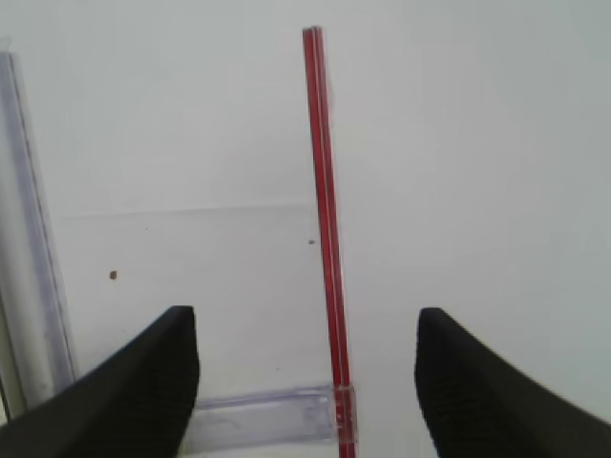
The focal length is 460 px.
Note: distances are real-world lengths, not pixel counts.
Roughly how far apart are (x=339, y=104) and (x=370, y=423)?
0.650 ft

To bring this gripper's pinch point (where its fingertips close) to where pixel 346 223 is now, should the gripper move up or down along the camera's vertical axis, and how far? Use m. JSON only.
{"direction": "up", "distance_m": 0.028}

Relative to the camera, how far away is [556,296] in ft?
0.931

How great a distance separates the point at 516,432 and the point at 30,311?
0.281 metres

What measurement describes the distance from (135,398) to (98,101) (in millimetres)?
211

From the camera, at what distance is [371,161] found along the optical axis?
0.264 meters

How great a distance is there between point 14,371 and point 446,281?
0.847 feet

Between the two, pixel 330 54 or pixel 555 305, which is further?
pixel 555 305

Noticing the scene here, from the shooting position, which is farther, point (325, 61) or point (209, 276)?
point (209, 276)

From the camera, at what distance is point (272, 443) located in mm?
296

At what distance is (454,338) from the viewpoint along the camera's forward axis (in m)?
0.098

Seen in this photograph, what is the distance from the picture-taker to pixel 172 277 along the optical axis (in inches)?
10.73

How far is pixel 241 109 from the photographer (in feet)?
0.839

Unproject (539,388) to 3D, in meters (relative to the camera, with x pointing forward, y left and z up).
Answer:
(0.081, -0.040, -0.030)

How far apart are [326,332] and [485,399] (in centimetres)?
20.9

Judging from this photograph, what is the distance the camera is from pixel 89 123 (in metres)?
0.254

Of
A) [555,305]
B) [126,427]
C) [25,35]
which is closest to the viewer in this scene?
[126,427]

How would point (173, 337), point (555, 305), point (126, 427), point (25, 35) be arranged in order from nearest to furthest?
point (126, 427), point (173, 337), point (25, 35), point (555, 305)

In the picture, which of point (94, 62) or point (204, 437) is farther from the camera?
point (204, 437)

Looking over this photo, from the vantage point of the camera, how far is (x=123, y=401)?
0.077 m

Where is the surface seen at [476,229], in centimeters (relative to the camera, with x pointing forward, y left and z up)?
(27.4, -9.9, -0.9)

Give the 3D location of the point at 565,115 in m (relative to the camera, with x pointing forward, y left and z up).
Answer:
(0.262, -0.144, 0.055)

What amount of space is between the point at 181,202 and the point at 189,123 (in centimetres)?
4.5

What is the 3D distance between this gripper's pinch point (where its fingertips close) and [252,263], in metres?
0.157

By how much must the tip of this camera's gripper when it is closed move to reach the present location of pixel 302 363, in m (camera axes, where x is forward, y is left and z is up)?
(0.167, 0.003, -0.058)

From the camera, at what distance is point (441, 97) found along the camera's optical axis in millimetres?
258

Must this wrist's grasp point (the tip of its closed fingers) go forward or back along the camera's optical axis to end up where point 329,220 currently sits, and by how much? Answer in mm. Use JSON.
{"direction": "forward", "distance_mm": 150}
